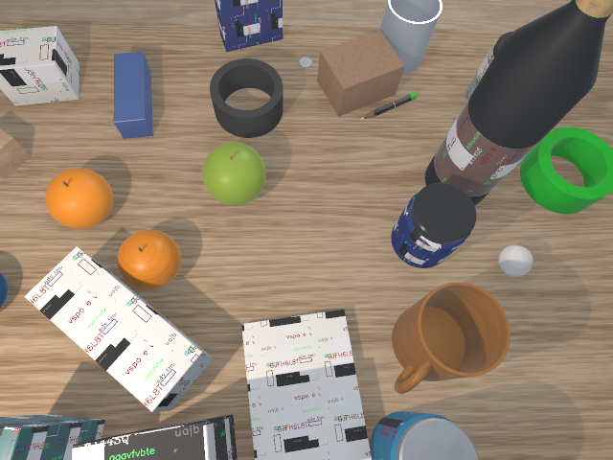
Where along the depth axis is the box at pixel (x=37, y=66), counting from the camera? Roughly 566 mm.
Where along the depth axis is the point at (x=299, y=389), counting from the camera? Roughly 488 mm.
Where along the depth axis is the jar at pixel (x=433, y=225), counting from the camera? Roughly 477 mm.
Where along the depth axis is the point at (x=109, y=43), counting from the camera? Roughly 674 mm.
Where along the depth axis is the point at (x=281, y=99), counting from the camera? Roughly 599 mm.
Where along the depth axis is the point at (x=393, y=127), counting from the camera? Roughly 642 mm.
